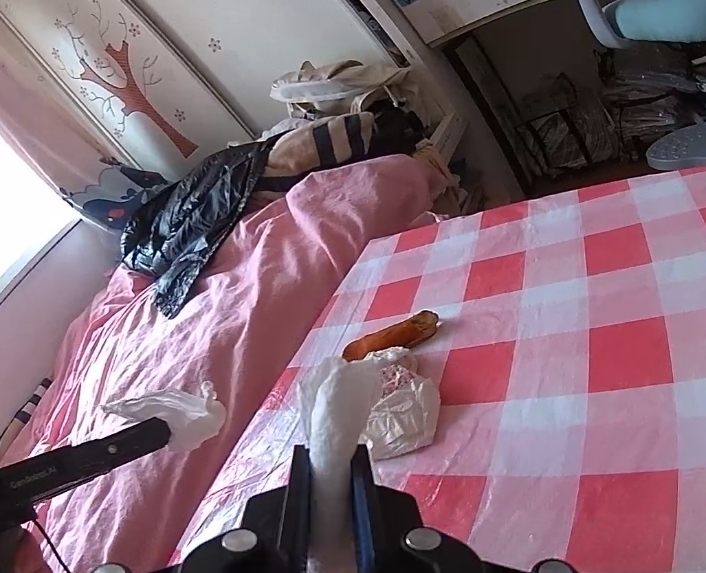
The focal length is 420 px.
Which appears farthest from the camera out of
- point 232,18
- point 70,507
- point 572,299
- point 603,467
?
point 232,18

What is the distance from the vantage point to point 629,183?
0.34 metres

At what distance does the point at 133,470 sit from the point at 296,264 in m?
0.34

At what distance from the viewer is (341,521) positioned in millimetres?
96

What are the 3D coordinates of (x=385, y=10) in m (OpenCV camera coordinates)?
(0.093, -0.709, 0.910)

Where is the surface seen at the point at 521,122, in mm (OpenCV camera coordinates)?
(571, -577, 1295)

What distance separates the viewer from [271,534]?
0.245ft

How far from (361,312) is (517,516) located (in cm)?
28.6

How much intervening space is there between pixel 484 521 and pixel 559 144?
1.30m

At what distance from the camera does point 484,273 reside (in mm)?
375

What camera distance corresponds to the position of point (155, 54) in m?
1.22

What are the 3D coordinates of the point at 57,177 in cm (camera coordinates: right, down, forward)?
(-103.5, -44.0, 121.6)

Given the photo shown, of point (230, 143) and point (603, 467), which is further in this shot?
point (230, 143)

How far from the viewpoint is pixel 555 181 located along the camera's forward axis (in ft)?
4.13

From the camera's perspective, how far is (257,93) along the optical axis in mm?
1266

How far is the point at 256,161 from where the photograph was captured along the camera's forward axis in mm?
824

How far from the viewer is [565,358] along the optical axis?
9.91 inches

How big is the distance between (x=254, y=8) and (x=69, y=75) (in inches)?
39.62

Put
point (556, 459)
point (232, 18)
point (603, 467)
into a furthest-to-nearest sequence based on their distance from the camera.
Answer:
point (232, 18)
point (556, 459)
point (603, 467)

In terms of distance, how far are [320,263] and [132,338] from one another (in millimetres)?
400

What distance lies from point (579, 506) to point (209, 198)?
868 mm

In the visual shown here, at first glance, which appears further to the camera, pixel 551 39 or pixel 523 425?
pixel 551 39

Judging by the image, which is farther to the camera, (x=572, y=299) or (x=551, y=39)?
(x=551, y=39)
